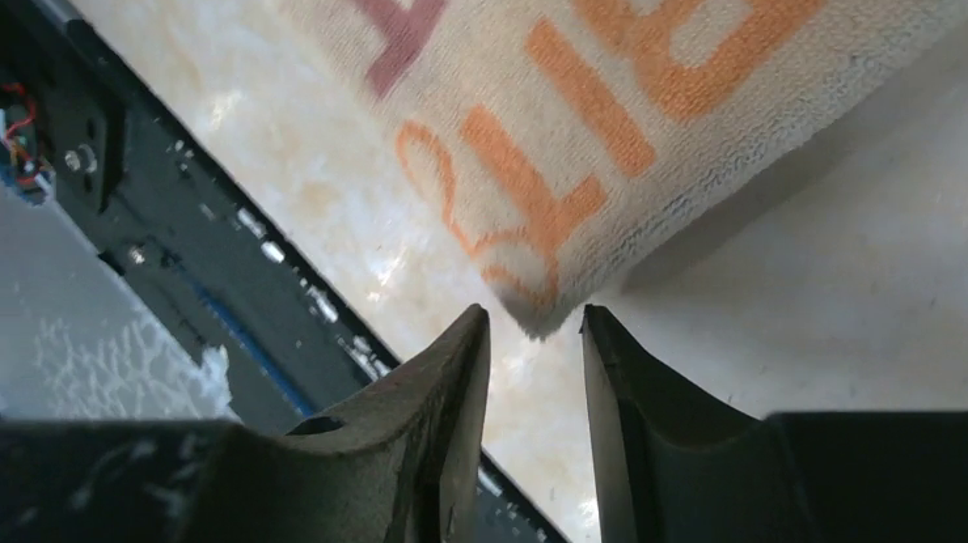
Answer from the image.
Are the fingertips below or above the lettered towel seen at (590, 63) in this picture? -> Below
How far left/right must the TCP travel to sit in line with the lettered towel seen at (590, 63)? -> 1 cm to the right
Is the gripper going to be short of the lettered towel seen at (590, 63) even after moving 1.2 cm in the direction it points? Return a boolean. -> True
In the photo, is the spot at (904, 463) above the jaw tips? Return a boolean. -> False
